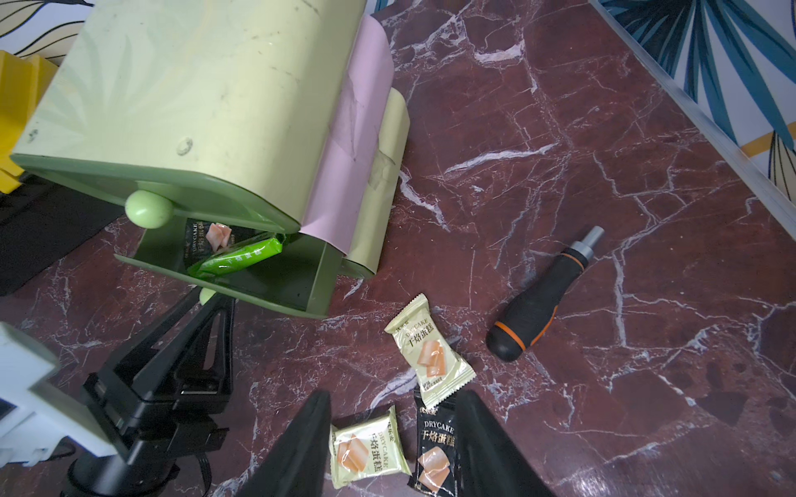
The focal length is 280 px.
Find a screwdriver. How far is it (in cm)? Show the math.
Pixel: (530, 310)
Edge pixels: (495, 356), (600, 227)
Apparent size = √((600 - 495)² + (356 - 227)²) = 166 px
Actual size ≈ 15.5 cm
Distance from the camera = focal length × actual size / apparent size = 280 × 15.5 / 166 = 26.1 cm
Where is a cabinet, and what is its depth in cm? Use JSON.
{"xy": [194, 86], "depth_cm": 14.3}
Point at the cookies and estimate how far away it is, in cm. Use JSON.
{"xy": [430, 352], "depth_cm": 27.5}
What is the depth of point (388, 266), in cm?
33.2
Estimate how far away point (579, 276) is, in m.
0.277
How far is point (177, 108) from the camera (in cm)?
14.2
